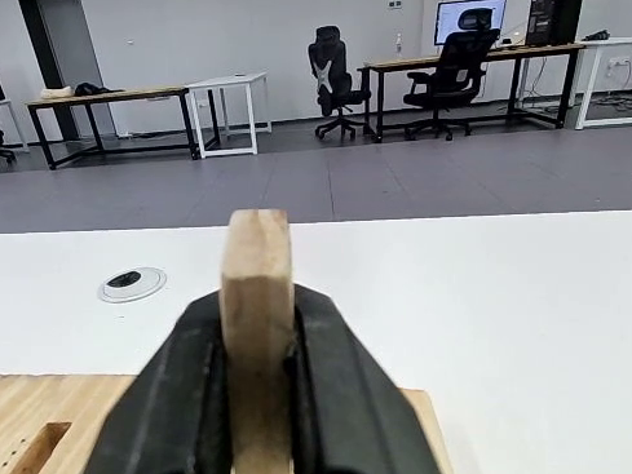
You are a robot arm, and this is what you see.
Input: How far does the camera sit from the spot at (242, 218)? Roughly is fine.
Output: Approx. 8 cm.
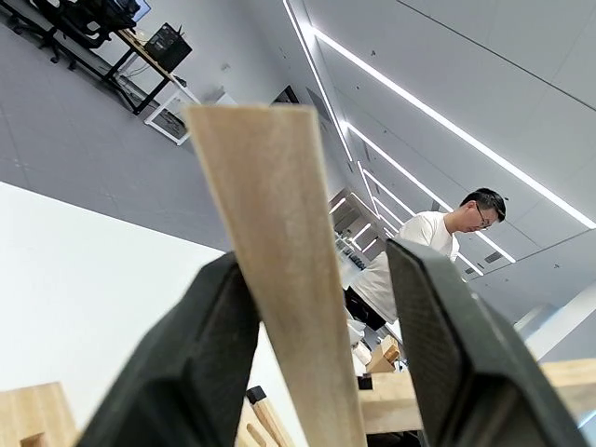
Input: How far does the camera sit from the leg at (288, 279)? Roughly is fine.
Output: Approx. 7 cm.
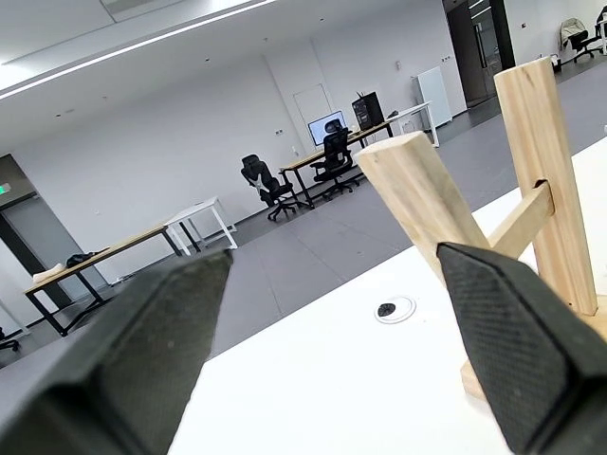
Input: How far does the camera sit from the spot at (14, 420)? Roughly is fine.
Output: Approx. 4 cm.
